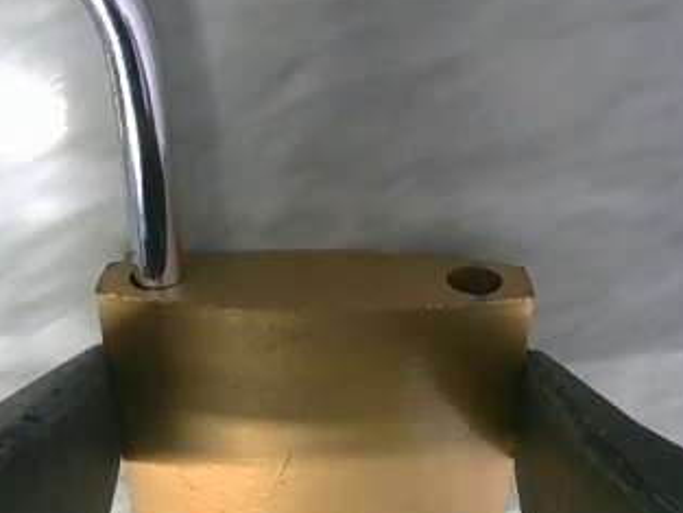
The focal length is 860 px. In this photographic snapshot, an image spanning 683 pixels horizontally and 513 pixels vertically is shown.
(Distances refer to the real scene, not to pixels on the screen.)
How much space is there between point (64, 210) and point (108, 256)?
0.010 metres

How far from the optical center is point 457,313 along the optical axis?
12.8 centimetres

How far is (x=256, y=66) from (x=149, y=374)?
0.165ft

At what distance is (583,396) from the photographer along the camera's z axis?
118 mm

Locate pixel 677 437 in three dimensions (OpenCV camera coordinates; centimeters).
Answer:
(6.6, 3.5, 16.7)

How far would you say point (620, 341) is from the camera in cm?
15.3

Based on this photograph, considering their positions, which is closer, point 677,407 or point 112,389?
point 112,389

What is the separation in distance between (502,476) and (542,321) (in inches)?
1.08

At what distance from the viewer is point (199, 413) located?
0.136 metres

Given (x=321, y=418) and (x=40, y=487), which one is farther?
(x=321, y=418)

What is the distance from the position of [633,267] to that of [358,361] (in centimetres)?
5.1

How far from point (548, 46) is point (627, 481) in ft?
0.211

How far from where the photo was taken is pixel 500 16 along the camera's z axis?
0.396 feet

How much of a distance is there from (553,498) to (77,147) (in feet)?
0.278

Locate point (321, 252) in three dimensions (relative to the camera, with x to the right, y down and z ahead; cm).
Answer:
(-0.3, -0.1, 14.0)

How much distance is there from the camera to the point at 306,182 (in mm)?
134

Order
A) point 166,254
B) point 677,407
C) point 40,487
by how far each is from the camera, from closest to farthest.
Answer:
1. point 40,487
2. point 166,254
3. point 677,407

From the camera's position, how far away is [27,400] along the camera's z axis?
11.5 centimetres

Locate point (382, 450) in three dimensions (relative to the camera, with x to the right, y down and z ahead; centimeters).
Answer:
(0.7, 3.1, 13.8)

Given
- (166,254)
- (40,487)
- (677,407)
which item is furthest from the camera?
(677,407)

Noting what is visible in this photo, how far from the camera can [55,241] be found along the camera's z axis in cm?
13.7

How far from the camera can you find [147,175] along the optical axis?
0.122m
